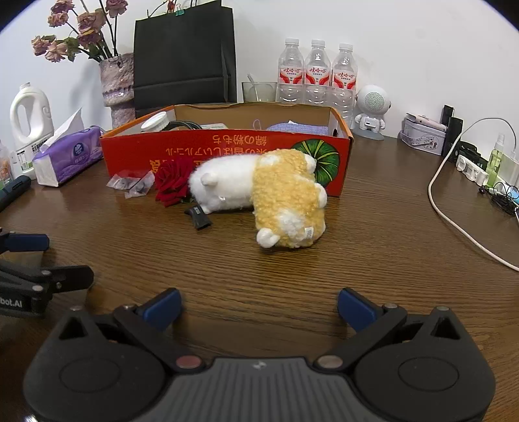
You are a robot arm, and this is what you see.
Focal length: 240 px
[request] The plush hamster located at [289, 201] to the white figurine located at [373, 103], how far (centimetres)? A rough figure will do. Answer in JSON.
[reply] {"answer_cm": 46}
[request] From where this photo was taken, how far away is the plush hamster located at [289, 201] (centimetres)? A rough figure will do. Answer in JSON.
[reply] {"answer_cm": 17}
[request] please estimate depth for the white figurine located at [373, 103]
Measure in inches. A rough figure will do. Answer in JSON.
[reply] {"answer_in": 18}
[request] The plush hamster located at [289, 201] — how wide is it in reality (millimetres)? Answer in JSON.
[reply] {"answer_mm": 59}
